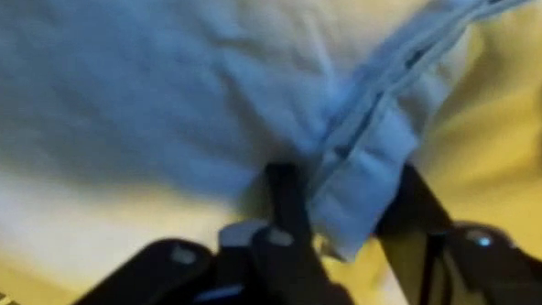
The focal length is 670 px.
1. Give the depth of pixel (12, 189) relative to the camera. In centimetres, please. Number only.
15.5
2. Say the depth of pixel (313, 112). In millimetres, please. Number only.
159
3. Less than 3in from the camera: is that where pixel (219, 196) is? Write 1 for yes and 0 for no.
0
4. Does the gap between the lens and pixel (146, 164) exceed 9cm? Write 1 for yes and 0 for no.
1
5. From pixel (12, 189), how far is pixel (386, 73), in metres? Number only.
0.092
